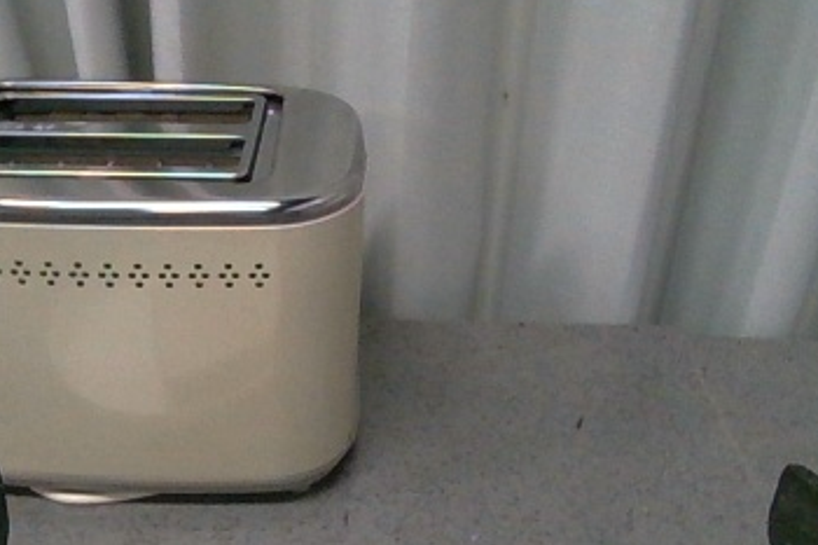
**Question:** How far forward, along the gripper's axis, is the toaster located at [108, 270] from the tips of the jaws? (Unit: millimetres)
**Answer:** 286

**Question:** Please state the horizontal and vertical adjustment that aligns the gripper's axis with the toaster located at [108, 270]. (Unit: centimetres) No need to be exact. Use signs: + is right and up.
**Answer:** (-9, -13)

